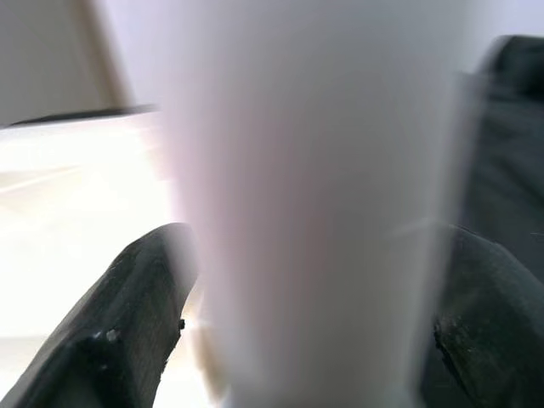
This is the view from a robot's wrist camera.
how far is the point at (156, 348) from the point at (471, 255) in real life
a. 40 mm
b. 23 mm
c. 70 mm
c.
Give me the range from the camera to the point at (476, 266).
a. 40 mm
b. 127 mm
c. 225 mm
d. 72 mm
d.
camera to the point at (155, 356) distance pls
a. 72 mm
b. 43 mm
a.
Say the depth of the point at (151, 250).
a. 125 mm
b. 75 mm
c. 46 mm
b.
